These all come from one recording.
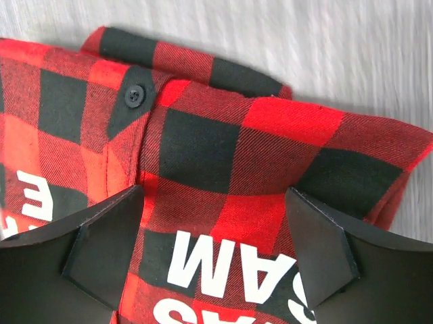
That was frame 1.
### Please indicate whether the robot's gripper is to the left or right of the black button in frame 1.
right

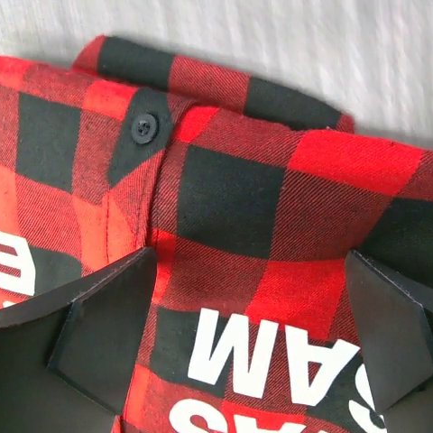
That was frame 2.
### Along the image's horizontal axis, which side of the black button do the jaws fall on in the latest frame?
right

